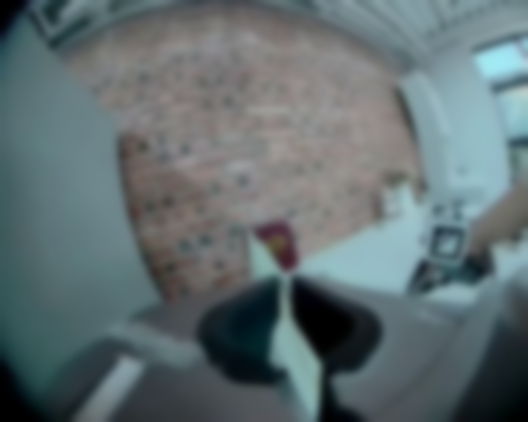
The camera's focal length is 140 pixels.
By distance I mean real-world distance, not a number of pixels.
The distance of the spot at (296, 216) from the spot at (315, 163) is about 26 centimetres.
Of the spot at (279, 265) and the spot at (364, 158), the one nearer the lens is the spot at (279, 265).
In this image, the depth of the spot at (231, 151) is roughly 52 centimetres.
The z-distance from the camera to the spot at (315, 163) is 62 centimetres.
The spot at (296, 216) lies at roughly 61 centimetres from the camera.
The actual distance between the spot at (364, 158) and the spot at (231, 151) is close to 74 centimetres.
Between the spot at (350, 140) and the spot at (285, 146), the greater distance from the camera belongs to the spot at (350, 140).
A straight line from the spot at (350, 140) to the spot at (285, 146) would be 41 centimetres long.
